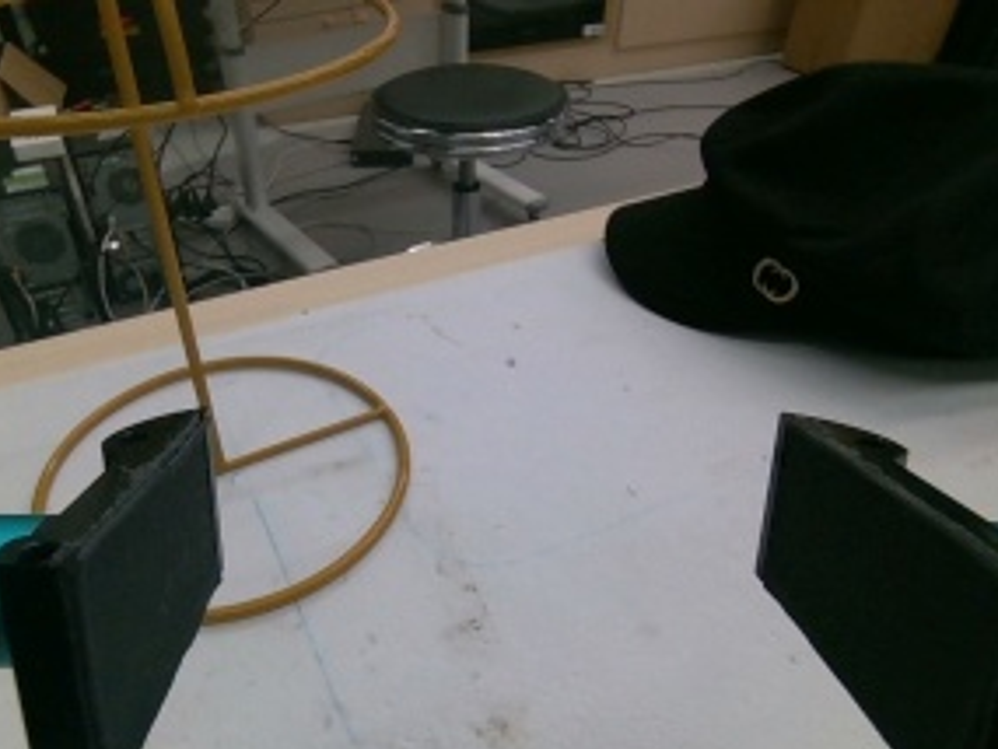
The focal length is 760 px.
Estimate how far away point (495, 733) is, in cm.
24.0
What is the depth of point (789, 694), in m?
0.247
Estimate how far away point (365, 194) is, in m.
2.071
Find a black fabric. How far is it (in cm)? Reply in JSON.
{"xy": [908, 204], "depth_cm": 34.8}
